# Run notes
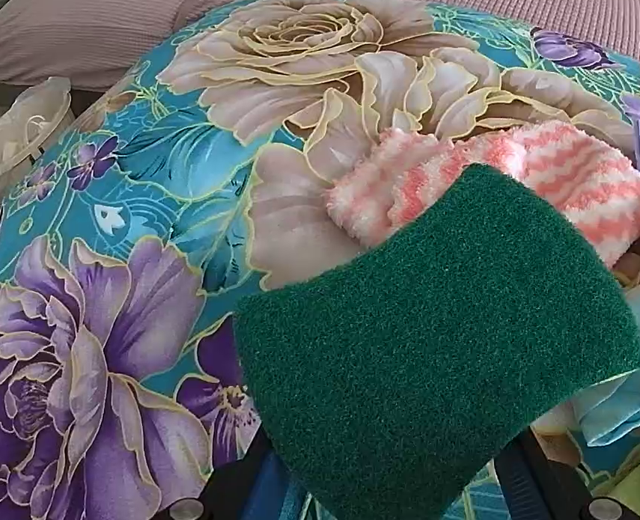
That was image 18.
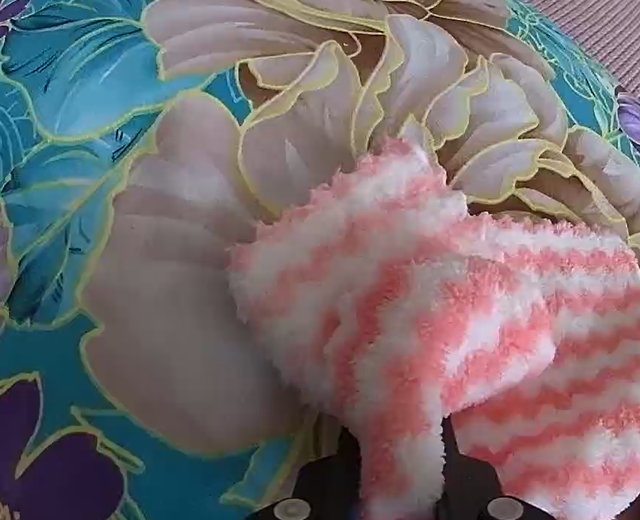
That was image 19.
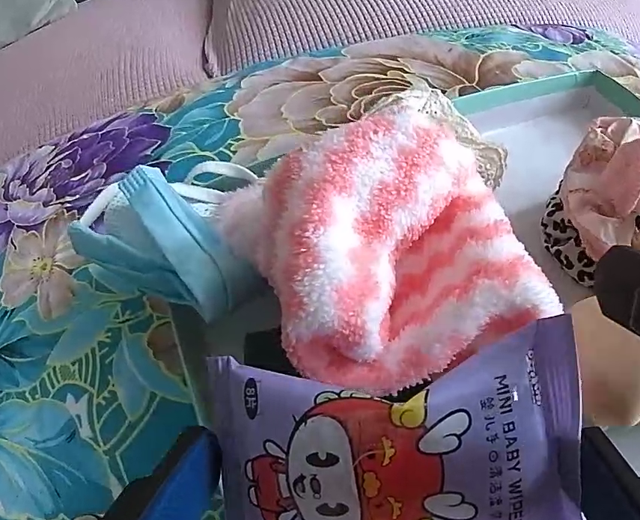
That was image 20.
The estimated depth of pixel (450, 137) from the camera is 14 cm.
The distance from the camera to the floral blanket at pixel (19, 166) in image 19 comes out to 14 cm.
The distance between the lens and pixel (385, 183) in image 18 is 23 cm.
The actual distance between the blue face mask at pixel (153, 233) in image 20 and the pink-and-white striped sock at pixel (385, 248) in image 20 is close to 9 cm.
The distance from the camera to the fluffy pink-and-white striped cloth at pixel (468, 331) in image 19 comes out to 10 cm.
